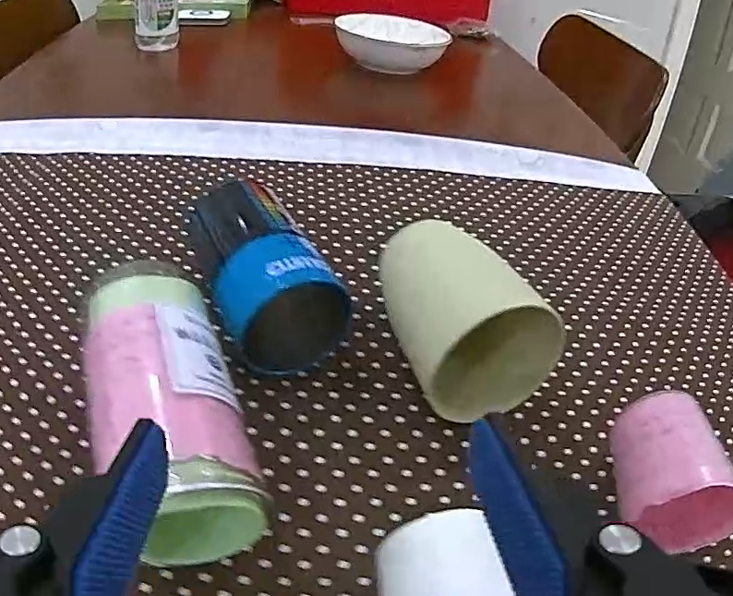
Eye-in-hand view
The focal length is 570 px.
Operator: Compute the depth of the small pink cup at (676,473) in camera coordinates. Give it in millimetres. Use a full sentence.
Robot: The camera is separated from the small pink cup at (676,473) by 225 millimetres.
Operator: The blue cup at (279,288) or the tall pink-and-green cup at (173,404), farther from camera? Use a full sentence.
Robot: Seen from the camera, of the blue cup at (279,288) and the tall pink-and-green cup at (173,404) the further one is the blue cup.
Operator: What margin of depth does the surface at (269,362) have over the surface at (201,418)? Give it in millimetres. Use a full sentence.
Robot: Relative to the surface at (201,418), the surface at (269,362) is further back by 96 millimetres.
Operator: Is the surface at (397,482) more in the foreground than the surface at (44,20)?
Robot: Yes
